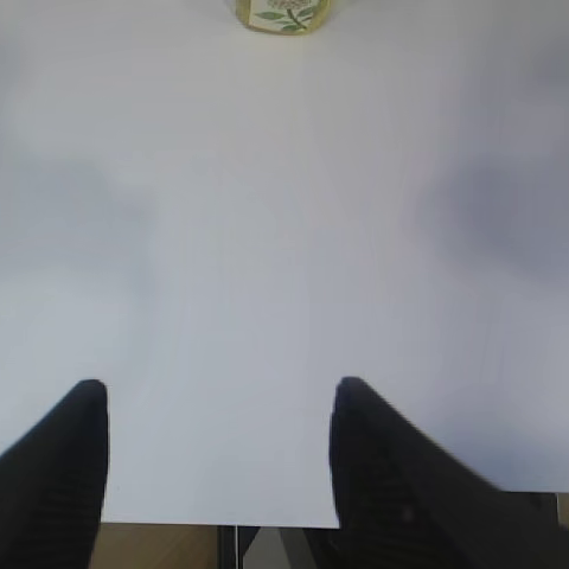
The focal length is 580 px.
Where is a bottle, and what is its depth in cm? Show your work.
Pixel: (274, 17)
Edge pixels: (238, 17), (325, 17)
Apparent size = 325 − 238 = 87 px
Physical size ≈ 5.5 cm
Distance from the camera = focal length × physical size ÷ apparent size = 580 × 5.5 ÷ 87 = 36.7 cm
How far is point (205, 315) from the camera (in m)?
0.37
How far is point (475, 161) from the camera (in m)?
0.38
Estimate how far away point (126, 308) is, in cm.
37.2
